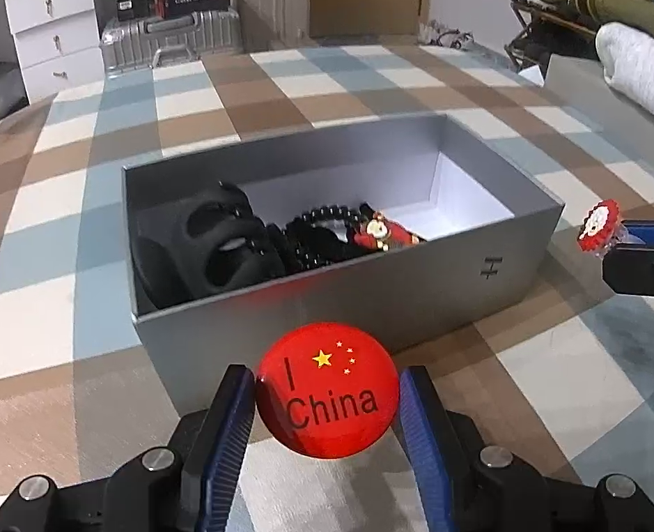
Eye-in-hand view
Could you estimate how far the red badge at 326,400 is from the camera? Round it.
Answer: 5 inches or so.
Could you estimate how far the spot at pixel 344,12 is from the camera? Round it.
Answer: 80 inches or so.
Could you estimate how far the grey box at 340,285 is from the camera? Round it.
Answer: 6 inches or so.
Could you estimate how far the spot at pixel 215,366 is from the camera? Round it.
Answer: 6 inches or so.
